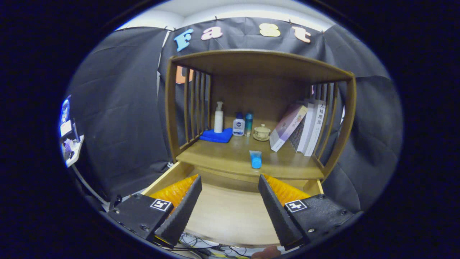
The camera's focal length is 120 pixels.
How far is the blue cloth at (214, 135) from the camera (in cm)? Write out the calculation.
Actual size ≈ 14.9 cm
Opposite edges: (201, 135), (232, 135)
Apparent size = 232 − 201 = 31 px
Distance from the camera = focal length × actual size / apparent size = 120 × 14.9 / 31 = 57.7 cm
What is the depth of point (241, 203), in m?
0.309
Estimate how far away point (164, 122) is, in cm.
101.2
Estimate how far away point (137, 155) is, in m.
0.856
